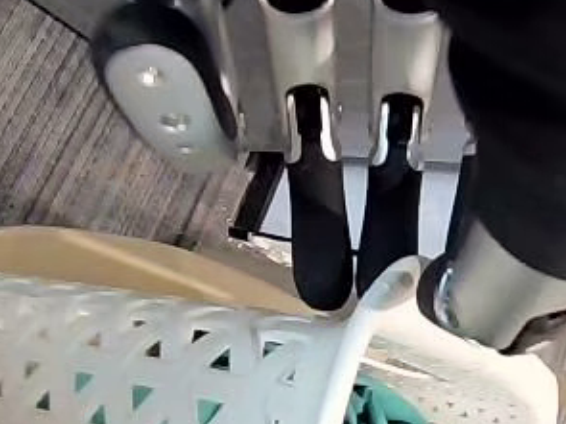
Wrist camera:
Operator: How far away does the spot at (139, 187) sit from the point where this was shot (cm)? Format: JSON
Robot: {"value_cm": 75.8}
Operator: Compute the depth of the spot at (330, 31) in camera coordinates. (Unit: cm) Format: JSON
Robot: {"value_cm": 12.6}
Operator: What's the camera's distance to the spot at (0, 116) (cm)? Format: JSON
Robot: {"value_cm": 65.7}
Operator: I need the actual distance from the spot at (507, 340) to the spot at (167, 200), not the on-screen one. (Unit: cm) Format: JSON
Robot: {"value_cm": 71.8}
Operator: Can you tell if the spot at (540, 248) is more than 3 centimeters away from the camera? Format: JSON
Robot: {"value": true}
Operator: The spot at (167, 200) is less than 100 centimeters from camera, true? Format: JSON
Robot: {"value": true}
